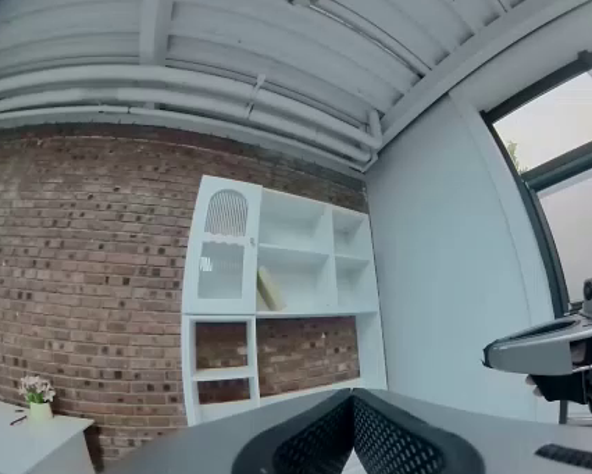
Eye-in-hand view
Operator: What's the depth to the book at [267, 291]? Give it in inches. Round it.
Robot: 39 inches
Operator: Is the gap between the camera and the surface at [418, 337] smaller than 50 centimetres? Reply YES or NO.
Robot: NO
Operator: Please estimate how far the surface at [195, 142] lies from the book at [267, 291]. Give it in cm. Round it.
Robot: 126 centimetres
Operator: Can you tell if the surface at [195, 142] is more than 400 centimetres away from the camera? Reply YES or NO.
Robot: NO
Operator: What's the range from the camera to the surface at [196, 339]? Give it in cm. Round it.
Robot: 103 centimetres
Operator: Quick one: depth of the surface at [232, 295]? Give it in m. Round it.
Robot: 0.89 metres
